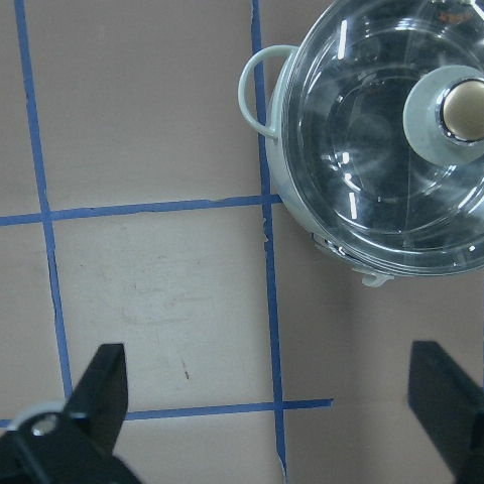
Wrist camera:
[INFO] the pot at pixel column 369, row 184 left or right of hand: Right.
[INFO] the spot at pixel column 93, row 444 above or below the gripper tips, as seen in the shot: Below.
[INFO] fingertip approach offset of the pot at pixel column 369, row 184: 11.1 inches.
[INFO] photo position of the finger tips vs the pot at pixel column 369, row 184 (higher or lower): Lower.
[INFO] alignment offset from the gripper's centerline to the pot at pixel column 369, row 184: 4.1 inches right / 1.3 inches up.
